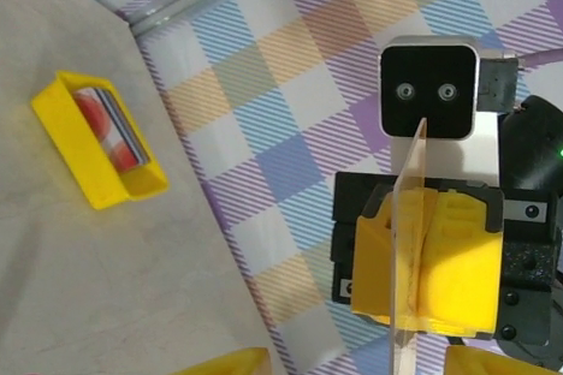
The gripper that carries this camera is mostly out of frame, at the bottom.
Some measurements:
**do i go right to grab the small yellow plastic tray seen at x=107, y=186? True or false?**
False

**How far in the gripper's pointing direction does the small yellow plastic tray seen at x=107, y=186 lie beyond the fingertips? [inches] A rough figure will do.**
13

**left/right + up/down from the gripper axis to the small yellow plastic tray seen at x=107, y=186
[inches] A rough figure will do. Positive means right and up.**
[-9, -4]

